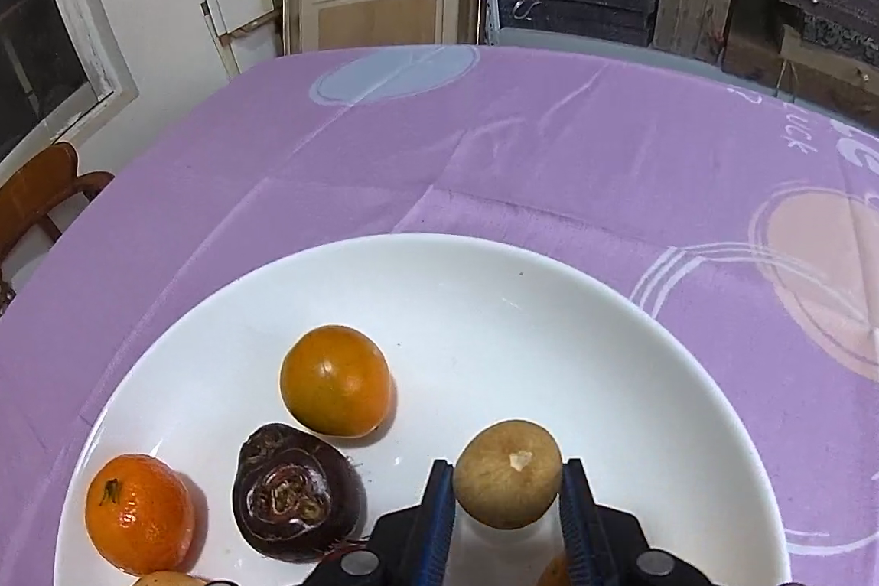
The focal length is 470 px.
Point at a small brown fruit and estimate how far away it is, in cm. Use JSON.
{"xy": [508, 473], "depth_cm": 11.0}
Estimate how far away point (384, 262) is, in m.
0.179
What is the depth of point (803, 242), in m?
0.220
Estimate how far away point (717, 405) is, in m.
0.130
